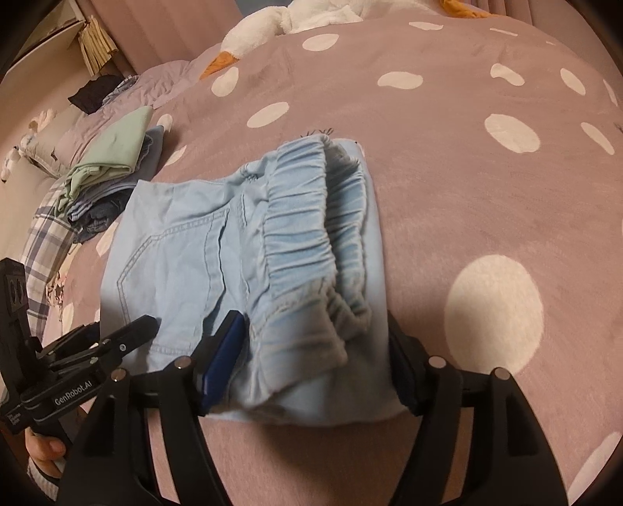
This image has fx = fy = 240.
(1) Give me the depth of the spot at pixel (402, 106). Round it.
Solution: I'd say 22 centimetres.
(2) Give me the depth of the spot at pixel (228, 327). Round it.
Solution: I'd say 10 centimetres.
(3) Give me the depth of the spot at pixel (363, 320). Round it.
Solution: I'd say 9 centimetres.
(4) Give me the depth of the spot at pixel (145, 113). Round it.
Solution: I'd say 31 centimetres.
